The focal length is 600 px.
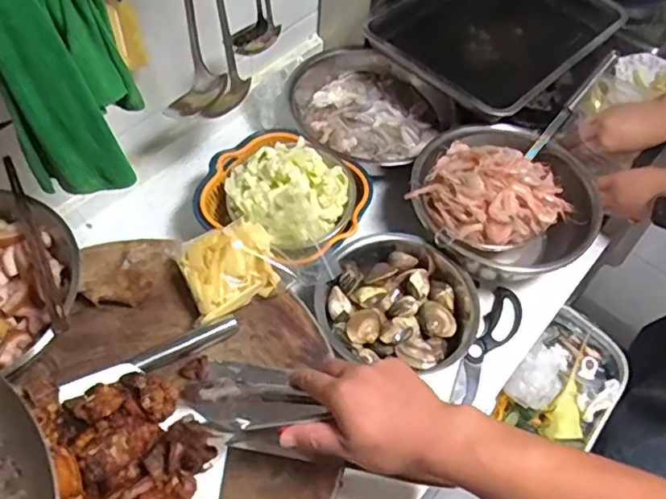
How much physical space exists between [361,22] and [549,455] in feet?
2.422

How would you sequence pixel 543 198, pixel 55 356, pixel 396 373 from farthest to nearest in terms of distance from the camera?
pixel 543 198
pixel 55 356
pixel 396 373

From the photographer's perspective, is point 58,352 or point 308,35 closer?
point 58,352

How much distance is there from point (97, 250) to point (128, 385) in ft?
0.698

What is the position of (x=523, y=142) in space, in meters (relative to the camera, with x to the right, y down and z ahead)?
(0.280, -0.158, 0.873)

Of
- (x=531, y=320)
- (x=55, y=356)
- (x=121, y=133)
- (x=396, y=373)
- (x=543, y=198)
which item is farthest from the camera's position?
(x=531, y=320)

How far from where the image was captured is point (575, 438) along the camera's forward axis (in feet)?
2.747

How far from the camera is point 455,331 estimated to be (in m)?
0.749

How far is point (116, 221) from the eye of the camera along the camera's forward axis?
872 mm

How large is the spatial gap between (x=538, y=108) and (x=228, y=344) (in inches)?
23.68

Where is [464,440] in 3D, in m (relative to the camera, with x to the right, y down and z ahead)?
(0.102, 0.148, 0.461)

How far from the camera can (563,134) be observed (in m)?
0.871

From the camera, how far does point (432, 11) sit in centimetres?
113.4

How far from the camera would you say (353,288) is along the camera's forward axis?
2.519 feet

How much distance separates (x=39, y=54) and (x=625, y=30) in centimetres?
109.7

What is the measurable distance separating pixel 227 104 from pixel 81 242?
0.962 feet

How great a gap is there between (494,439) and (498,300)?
401mm

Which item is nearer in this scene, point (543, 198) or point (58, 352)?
point (58, 352)

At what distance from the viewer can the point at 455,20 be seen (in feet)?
3.716

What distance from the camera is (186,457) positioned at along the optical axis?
572 millimetres

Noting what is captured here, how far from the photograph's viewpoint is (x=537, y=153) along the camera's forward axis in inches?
33.90

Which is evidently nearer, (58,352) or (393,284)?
(58,352)

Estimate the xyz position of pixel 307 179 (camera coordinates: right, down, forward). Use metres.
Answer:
(-0.034, -0.092, 0.779)
